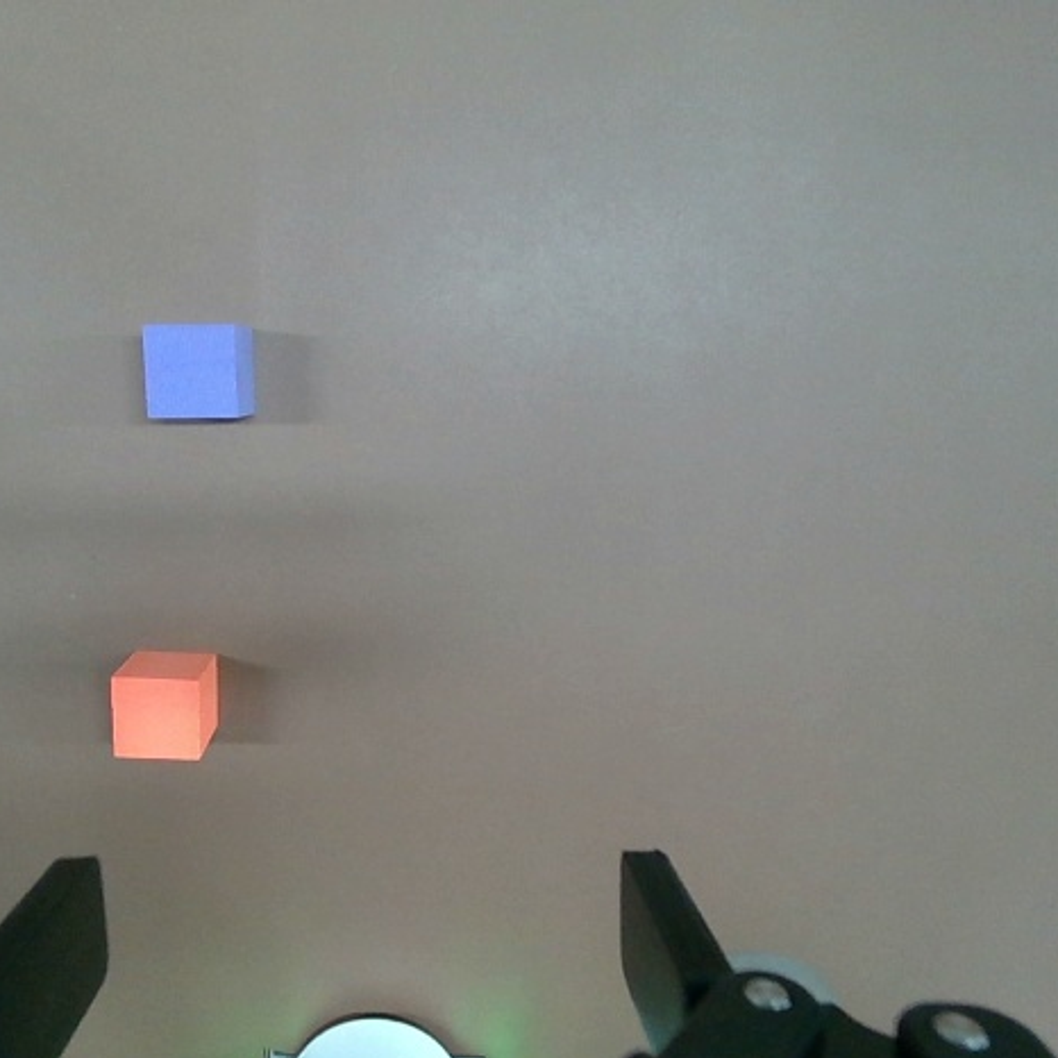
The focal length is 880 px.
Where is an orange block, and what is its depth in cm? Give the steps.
Position in the image: (164, 704)
Edges: (110, 706), (221, 706)
Apparent size = 221 - 110 = 111 px
Actual size ≈ 7.8 cm
Depth = focal length · actual size / apparent size = 880 · 7.8 / 111 = 61.8 cm
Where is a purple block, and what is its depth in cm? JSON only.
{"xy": [196, 371], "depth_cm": 56.6}
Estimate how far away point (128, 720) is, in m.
0.61
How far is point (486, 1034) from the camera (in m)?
0.73
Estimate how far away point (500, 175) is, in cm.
59.6
